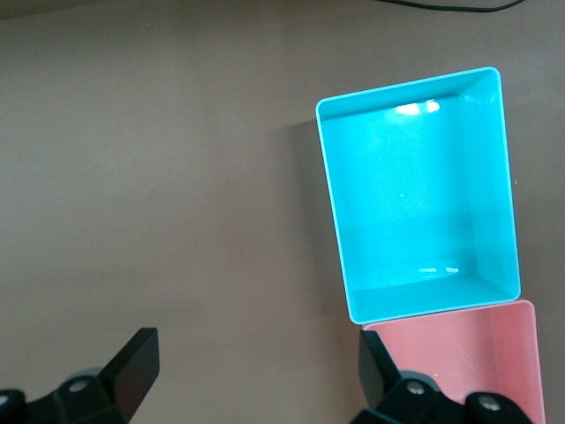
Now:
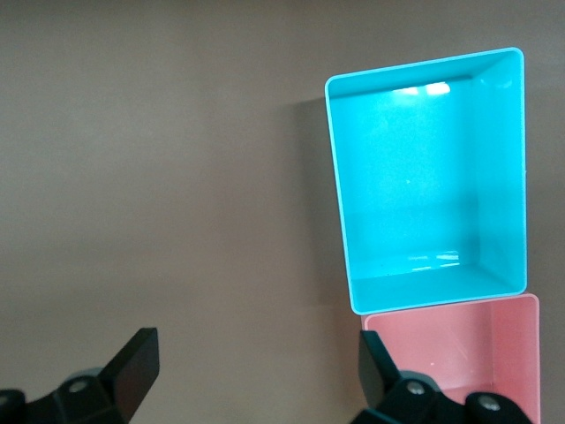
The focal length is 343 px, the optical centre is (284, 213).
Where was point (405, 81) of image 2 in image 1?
[394, 101]
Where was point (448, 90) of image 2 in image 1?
[437, 107]
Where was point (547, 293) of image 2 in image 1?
[541, 299]
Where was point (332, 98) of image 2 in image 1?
[324, 119]
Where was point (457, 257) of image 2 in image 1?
[454, 267]
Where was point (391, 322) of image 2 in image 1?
[392, 330]
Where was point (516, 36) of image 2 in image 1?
[496, 56]
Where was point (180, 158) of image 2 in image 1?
[184, 179]
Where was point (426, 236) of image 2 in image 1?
[422, 247]
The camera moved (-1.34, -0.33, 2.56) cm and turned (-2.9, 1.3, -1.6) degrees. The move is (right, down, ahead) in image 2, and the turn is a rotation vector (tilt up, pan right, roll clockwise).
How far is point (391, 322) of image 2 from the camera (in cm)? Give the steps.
Same point in image 1: (392, 330)
Lens distortion: small
Without the rotation = (392, 330) rotated by (2.9, -1.3, 1.6) degrees = (379, 313)
Shift in x = 379 - 391 = -12 px
Pixels from centre = 379 - 284 = 95 px
Depth = (focal length · move right - pixels from centre · move ahead) / shift = (343 · (-1.34) - 95 · 2.56) / (-12) = (-459.62 - 243.2) / (-12) = -702.82 / (-12) = 58.6 cm
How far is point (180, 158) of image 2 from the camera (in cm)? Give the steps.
Same point in image 1: (184, 179)
Lens distortion: small
Without the rotation = (184, 179) rotated by (2.9, -1.3, 1.6) degrees = (176, 158)
Shift in x = 176 - 180 = -4 px, too small to triangulate
Depth by eye ≈ 53.5 cm
